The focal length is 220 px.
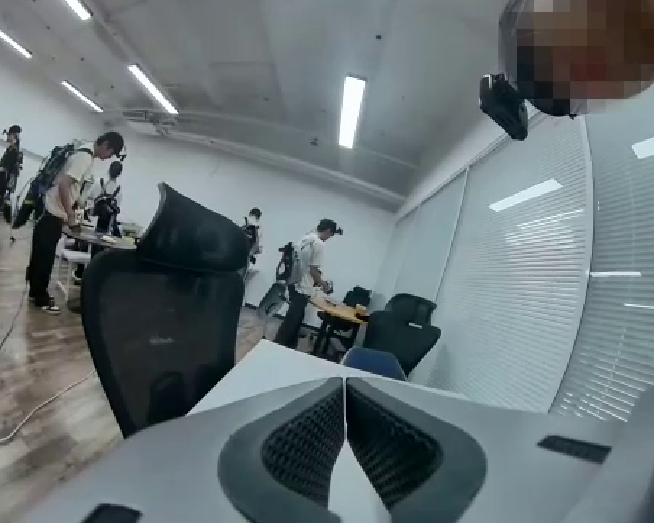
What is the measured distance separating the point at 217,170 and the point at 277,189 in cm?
133.7

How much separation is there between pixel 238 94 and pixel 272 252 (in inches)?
118.96

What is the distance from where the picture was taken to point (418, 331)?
1181mm

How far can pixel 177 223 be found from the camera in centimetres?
40.1

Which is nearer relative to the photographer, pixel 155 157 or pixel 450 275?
pixel 450 275

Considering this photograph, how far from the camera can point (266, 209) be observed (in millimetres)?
3948

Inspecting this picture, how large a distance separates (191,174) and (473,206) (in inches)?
191.26

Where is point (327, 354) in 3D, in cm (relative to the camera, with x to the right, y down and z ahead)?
(-0.2, 126.6, 283.7)

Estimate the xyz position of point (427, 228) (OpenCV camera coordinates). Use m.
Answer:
(1.060, -0.362, 2.160)

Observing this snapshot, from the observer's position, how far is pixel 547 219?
683 millimetres

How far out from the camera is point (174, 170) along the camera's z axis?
4015 millimetres

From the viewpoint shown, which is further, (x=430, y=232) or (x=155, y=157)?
(x=155, y=157)

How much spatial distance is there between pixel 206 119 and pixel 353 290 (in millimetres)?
4564

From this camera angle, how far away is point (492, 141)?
1226mm

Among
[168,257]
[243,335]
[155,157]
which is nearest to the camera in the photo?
[168,257]

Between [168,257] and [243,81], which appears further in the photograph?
[243,81]

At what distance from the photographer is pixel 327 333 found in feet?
9.50

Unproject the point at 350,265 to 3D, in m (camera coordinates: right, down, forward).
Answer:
(0.423, 0.077, 3.863)

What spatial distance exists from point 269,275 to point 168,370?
3.56 meters

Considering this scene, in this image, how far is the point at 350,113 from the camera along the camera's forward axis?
209.7cm

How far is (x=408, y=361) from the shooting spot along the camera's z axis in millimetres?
1231

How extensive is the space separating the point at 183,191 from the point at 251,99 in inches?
87.38

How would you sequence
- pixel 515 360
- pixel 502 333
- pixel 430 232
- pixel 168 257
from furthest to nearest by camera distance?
pixel 430 232
pixel 502 333
pixel 515 360
pixel 168 257
